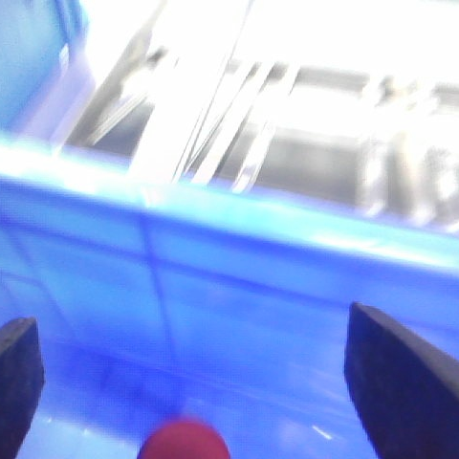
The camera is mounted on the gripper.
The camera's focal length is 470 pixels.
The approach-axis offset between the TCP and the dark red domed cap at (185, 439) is 5.4 cm.
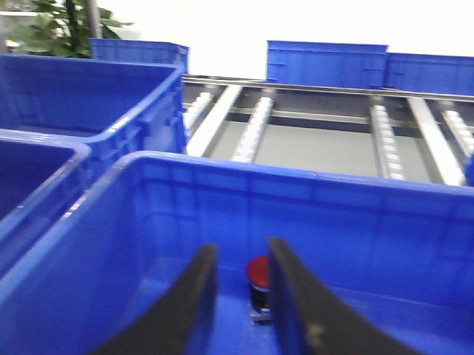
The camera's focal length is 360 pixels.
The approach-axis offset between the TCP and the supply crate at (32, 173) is 33.9 cm.
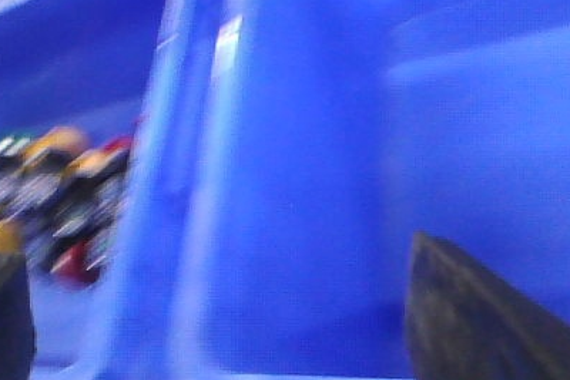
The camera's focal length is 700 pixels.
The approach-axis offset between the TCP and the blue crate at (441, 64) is 36.4 cm.
